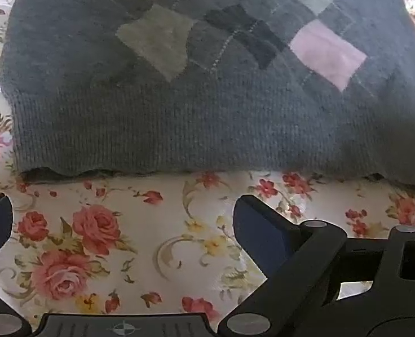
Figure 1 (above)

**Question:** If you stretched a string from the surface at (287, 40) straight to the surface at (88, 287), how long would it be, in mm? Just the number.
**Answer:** 211

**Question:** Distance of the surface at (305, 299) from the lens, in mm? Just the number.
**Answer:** 77

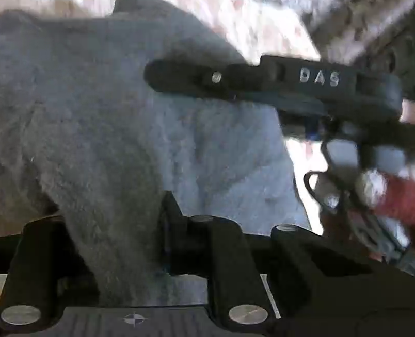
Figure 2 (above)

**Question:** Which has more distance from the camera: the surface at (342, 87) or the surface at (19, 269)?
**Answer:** surface at (342, 87)

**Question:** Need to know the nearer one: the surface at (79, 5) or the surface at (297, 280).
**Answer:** surface at (297, 280)

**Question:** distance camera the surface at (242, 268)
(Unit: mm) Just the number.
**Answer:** 82

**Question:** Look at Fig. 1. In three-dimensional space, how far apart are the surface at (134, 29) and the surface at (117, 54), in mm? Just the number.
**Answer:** 29

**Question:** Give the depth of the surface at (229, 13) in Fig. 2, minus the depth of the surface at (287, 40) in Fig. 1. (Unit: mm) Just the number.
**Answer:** 379

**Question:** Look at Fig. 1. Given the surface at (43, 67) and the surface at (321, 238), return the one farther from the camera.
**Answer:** surface at (43, 67)

